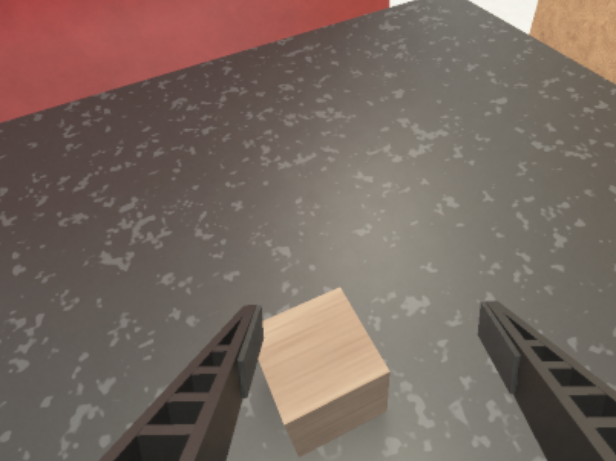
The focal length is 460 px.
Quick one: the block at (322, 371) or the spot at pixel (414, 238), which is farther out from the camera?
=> The spot at pixel (414, 238)
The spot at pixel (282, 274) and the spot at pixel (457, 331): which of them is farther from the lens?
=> The spot at pixel (282, 274)
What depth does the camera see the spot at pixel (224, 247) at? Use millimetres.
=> 307 mm
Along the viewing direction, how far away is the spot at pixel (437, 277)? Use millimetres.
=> 273 mm
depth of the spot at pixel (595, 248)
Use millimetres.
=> 273 mm
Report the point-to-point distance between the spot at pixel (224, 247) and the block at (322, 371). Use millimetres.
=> 138 mm
